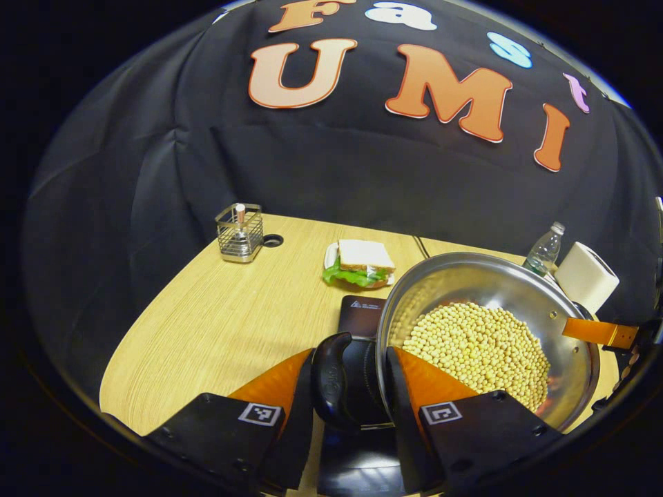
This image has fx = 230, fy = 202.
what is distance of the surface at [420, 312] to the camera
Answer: 192 millimeters
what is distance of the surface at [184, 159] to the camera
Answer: 592 millimeters
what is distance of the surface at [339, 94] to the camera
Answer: 466 millimeters
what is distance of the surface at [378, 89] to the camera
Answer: 439 millimeters
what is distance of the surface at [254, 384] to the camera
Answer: 85 millimeters
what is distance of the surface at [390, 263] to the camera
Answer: 415 millimeters
